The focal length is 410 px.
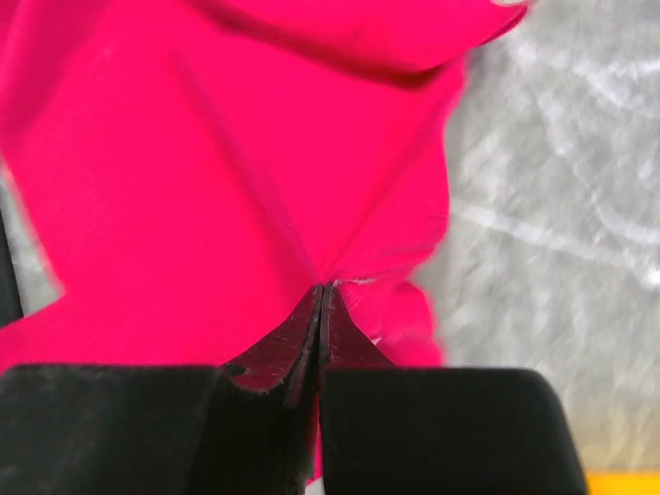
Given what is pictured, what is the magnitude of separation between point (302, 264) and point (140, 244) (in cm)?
10.3

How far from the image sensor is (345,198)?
10.11 inches

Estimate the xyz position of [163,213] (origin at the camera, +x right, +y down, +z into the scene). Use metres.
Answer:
(-0.109, -0.020, 0.253)

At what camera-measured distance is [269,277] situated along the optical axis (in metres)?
0.267

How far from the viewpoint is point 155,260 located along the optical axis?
0.849ft

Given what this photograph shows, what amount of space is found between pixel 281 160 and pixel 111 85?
10.8 cm

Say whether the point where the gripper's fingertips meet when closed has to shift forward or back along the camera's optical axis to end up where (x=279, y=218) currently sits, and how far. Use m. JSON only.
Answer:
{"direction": "forward", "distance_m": 0.108}

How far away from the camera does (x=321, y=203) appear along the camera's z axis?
0.257 m

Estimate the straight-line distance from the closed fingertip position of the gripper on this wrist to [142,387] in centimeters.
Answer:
11.7

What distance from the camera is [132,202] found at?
251mm

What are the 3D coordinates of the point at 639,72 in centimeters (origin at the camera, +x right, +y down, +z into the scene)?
(18.8, -10.8, 25.0)

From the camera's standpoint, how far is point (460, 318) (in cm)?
28.0

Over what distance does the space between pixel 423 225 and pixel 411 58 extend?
0.100 meters

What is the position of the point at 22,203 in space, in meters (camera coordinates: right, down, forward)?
(-0.198, -0.026, 0.251)

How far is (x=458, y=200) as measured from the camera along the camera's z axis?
0.262m

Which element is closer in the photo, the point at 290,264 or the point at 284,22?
the point at 284,22

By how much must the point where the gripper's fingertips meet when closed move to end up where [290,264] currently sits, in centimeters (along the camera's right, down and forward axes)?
(-2.6, -0.6, 11.6)

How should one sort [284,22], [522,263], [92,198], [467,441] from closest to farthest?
1. [467,441]
2. [284,22]
3. [92,198]
4. [522,263]

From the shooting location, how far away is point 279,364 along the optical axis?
79mm

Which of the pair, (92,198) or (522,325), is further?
(522,325)

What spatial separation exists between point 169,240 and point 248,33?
13.4 centimetres

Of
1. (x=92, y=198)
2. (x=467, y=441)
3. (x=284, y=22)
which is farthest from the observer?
(x=92, y=198)

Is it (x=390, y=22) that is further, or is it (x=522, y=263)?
(x=522, y=263)

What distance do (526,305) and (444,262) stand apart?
0.221 feet

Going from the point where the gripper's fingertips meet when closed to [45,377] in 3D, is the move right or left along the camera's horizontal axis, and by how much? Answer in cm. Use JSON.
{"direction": "left", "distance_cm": 1.9}

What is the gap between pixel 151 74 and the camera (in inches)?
9.37

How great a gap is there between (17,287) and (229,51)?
20.6cm
